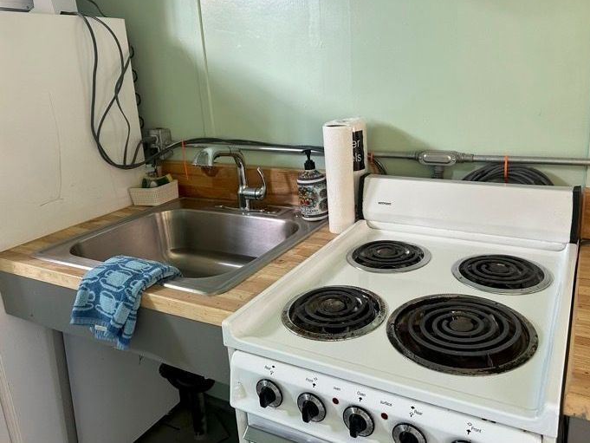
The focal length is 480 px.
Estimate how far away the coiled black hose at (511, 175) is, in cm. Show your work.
Edges: (463, 177), (553, 183)
Real span ≈ 23.8 cm
Span in pixels = √((553 − 463)² + (183 − 177)²) = 90 px
Distance = focal length × real span ÷ span in pixels = 480 × 23.8 ÷ 90 = 126.9 cm
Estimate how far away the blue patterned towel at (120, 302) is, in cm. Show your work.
Edges: (156, 261), (97, 339)
Real span ≈ 21.8 cm
Span in pixels = √((156 − 97)² + (339 − 261)²) = 98 px
Distance = focal length × real span ÷ span in pixels = 480 × 21.8 ÷ 98 = 106.8 cm
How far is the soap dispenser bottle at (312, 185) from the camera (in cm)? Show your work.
Edges: (308, 149), (314, 221)
Real span ≈ 21.2 cm
Span in pixels = √((314 − 308)² + (221 − 149)²) = 72 px
Distance = focal length × real span ÷ span in pixels = 480 × 21.2 ÷ 72 = 141.3 cm
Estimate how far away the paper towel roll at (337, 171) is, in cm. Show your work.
Edges: (336, 121), (341, 233)
Real span ≈ 30.3 cm
Span in pixels = √((341 − 336)² + (233 − 121)²) = 112 px
Distance = focal length × real span ÷ span in pixels = 480 × 30.3 ÷ 112 = 129.9 cm
